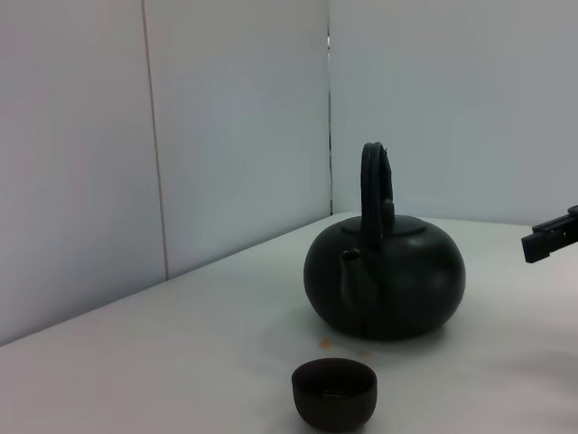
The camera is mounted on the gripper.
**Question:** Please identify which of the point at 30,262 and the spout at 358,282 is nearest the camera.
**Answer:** The spout at 358,282, it seems.

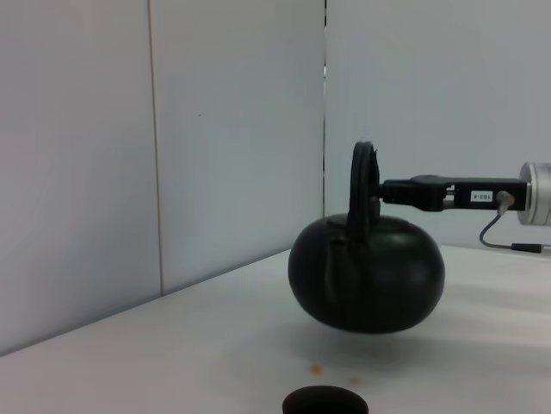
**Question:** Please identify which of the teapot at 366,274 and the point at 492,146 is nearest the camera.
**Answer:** The teapot at 366,274, it seems.

